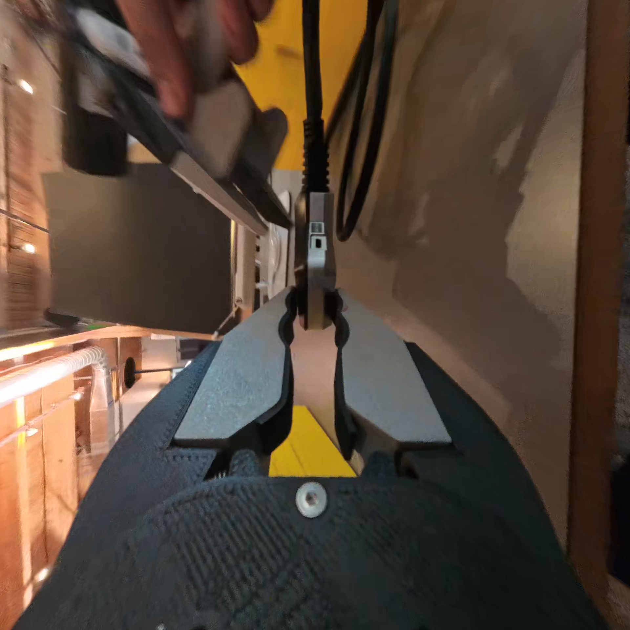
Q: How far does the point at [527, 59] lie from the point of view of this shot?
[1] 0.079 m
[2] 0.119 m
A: [2] 0.119 m
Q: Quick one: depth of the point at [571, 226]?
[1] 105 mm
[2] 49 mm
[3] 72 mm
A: [1] 105 mm
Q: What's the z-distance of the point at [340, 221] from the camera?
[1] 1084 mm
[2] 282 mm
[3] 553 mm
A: [2] 282 mm
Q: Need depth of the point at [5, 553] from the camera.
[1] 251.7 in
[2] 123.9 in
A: [2] 123.9 in
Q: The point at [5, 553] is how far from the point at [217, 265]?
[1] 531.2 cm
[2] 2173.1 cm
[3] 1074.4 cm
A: [1] 531.2 cm
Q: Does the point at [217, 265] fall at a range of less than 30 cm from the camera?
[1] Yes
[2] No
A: [2] No
